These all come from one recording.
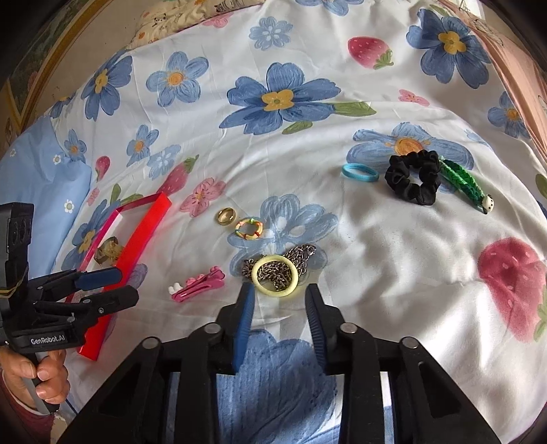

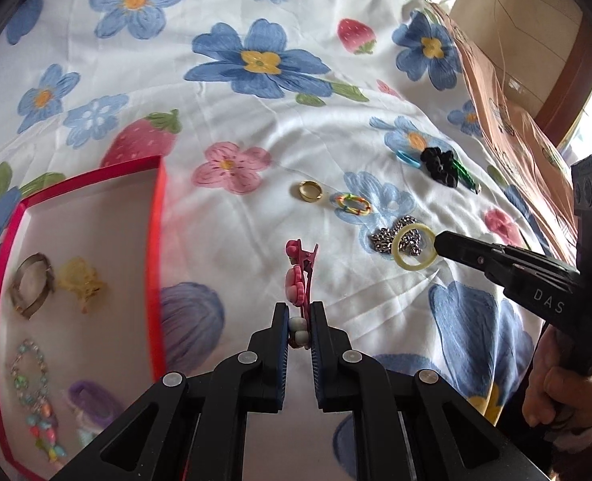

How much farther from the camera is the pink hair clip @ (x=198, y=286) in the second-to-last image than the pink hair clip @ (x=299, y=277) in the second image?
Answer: 5.5 cm
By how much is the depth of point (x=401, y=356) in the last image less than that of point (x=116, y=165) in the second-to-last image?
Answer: 37.9 cm
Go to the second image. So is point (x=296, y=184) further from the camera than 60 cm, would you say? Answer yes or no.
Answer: No
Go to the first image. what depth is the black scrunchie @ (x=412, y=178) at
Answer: Around 18.1 cm
